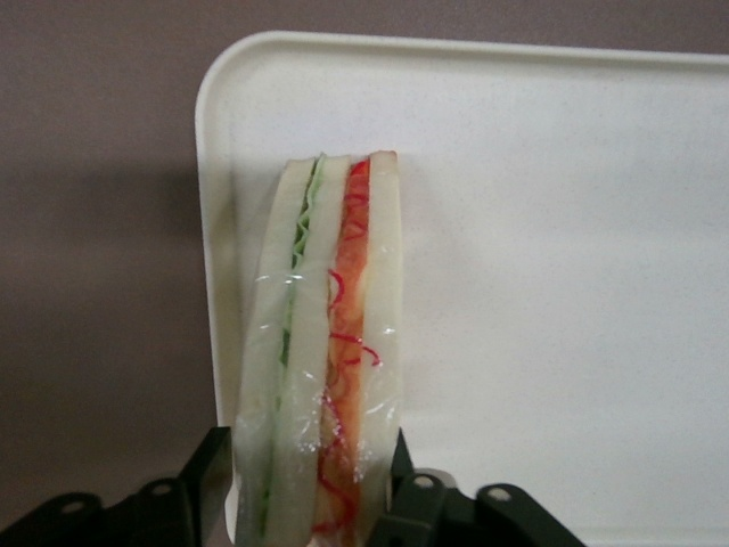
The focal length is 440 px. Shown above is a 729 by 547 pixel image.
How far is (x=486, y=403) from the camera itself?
0.754 ft

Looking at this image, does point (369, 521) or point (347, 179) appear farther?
point (347, 179)

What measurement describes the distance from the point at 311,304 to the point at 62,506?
3.06 inches

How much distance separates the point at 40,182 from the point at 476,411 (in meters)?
0.230

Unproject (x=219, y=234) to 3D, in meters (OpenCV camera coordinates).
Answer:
(-0.065, -0.020, 0.195)

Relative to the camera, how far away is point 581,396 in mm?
231

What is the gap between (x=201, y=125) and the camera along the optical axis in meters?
0.179

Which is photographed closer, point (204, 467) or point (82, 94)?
point (204, 467)

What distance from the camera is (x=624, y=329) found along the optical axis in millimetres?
220

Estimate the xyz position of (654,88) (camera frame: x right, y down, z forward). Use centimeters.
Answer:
(12.2, -8.1, 18.7)

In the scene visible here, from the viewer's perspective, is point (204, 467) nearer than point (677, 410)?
Yes

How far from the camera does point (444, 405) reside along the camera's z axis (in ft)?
0.751

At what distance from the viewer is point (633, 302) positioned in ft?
0.709

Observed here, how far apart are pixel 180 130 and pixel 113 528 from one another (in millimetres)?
146

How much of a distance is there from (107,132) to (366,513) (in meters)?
0.177

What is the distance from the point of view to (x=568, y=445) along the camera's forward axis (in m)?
0.240

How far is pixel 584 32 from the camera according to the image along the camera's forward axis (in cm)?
17.9
